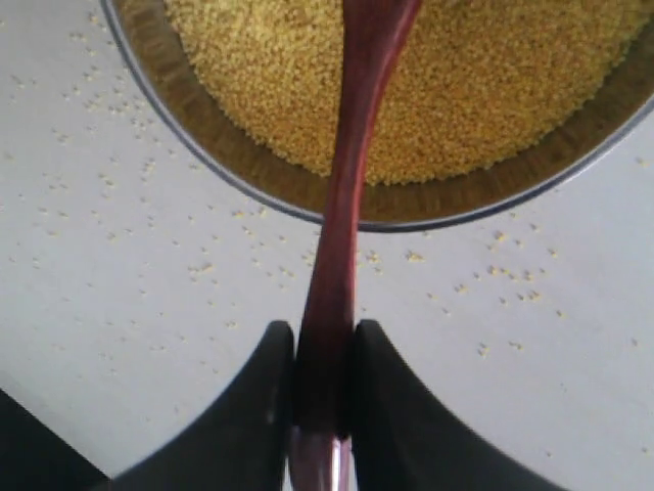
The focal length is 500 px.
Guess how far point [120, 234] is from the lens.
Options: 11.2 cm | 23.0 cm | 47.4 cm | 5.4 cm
23.0 cm
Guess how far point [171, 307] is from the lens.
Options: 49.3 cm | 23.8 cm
23.8 cm
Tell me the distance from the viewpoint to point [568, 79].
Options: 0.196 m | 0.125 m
0.125 m
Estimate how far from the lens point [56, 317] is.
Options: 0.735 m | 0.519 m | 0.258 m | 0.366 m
0.258 m
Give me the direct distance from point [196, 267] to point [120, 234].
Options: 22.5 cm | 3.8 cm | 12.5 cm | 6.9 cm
3.8 cm
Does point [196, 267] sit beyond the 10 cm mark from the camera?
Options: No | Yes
Yes
